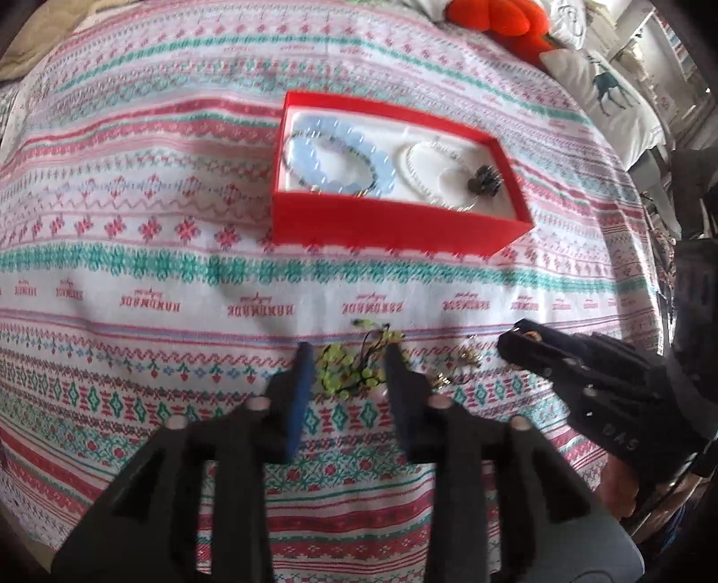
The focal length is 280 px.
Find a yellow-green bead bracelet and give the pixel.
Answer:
[349, 367]

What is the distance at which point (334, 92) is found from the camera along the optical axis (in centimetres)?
21.2

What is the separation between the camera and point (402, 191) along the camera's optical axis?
16.6 cm

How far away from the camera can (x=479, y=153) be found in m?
0.194

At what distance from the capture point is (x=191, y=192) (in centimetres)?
15.5

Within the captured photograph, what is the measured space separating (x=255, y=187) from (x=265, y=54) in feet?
0.601

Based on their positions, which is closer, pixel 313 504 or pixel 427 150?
pixel 313 504

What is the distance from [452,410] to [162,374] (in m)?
0.143

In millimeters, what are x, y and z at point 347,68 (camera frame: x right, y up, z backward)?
(1, 227, -229)

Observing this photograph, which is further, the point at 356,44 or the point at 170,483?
the point at 356,44

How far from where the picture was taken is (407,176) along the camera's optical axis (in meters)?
0.172

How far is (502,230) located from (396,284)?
0.085 meters

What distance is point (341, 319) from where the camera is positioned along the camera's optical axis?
0.540ft

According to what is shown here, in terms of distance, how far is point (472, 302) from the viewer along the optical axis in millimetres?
186

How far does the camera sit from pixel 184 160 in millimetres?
160

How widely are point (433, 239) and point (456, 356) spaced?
8.2 centimetres

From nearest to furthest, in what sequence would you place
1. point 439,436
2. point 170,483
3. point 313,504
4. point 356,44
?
point 170,483 → point 439,436 → point 313,504 → point 356,44

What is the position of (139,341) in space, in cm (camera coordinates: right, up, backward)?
(-11.8, -3.4, -12.2)
